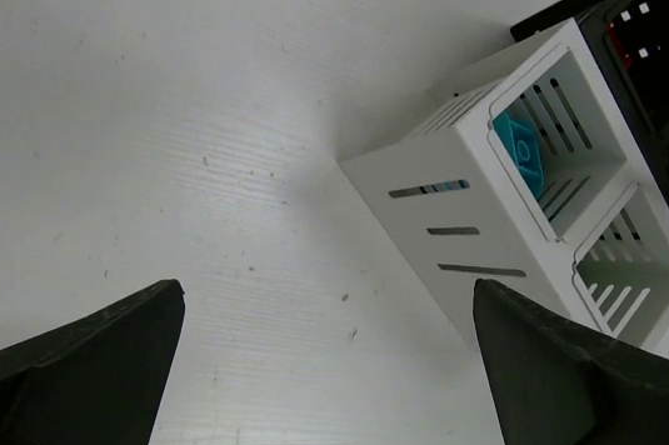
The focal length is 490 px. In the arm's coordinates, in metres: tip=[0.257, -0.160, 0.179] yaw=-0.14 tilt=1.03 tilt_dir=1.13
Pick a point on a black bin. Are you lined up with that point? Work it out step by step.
Black bin: pixel (655, 23)
Going straight down, the gripper lands at: (210, 279)
Offset right in the image ≈ 0.266 m
Offset up in the image ≈ 0.170 m
Image right, in the arm's axes = (cos(yaw), sin(yaw)) = (cos(-0.14), sin(-0.14)) = (0.990, -0.140)
Image up, in the arm's axes = (-sin(yaw), cos(yaw)) = (0.140, 0.990)
Move = offset right · image right + offset up · image up = 0.266 · (0.990, -0.140) + 0.170 · (0.140, 0.990) = (0.287, 0.131) m
Goal = tip + move = (0.257, -0.160) + (0.287, 0.131) = (0.544, -0.029) m
Length of the move = √(0.287² + 0.131²) = 0.315 m
Lined up (within 0.02 m)? 0.315 ≥ 0.02, so no
